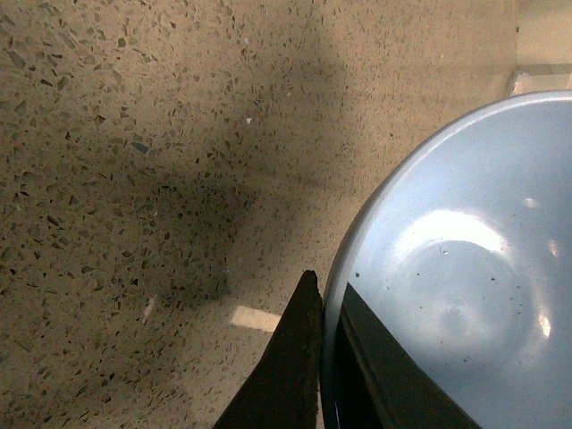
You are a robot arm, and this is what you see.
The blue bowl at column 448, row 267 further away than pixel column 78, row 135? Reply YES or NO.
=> YES
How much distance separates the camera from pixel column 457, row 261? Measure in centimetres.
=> Around 14 cm
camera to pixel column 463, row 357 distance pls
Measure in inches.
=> Around 5 in
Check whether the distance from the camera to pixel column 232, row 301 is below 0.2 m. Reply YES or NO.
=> YES
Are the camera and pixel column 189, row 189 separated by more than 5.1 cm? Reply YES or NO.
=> YES
